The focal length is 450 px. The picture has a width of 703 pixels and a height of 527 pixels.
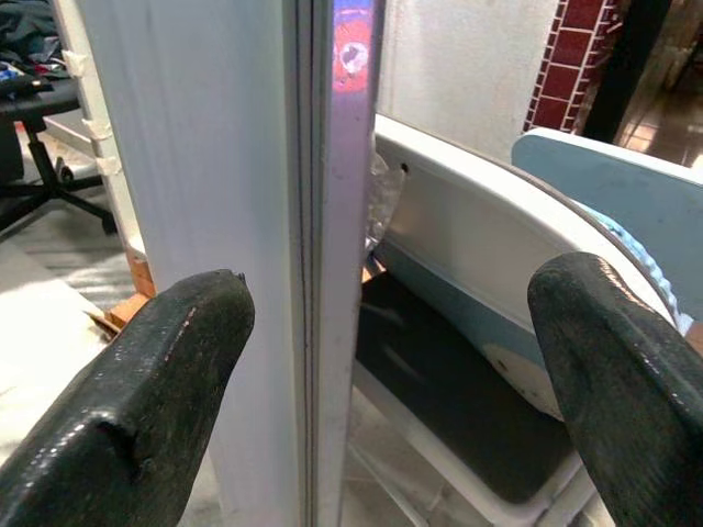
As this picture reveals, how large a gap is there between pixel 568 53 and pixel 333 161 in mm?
658

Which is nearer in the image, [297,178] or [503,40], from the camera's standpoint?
[297,178]

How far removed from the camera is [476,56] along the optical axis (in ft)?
2.533

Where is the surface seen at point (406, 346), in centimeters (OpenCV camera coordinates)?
(8.0, 11.3, 58.6)

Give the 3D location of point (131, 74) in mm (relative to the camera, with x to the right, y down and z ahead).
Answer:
(-92, -80, 189)

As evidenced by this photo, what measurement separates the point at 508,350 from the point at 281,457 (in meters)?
0.268

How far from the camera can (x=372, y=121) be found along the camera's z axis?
18.3 cm

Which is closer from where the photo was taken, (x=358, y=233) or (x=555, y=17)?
(x=358, y=233)

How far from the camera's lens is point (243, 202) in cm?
23.2

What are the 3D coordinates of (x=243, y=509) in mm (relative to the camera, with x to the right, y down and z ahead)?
(-104, 252, 448)

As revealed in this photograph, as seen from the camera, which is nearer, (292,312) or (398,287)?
(292,312)

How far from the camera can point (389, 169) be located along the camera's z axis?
1.163 ft

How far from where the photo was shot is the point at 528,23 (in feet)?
2.302

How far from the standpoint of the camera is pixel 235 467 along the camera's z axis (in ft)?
1.304

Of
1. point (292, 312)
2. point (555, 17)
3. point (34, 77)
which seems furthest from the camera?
point (34, 77)

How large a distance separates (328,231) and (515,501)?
39.6 centimetres

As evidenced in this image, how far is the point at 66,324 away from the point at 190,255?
1.098 metres

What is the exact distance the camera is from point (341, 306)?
245 mm

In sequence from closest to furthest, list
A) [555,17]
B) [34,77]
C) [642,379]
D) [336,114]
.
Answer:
[642,379] → [336,114] → [555,17] → [34,77]

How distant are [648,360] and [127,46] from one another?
0.675 ft

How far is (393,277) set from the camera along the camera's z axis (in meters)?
0.696

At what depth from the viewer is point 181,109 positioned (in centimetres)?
20.0

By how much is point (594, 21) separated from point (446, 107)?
0.274 meters
